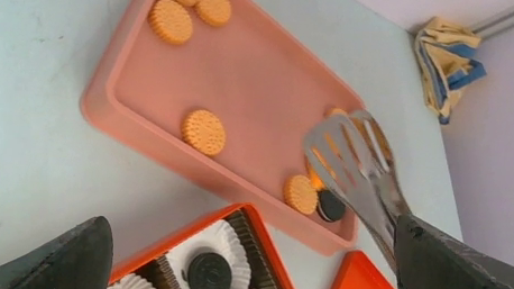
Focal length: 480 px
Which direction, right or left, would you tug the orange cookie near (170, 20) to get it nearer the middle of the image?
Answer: right
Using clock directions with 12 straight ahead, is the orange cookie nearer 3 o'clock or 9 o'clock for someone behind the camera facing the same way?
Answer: 9 o'clock
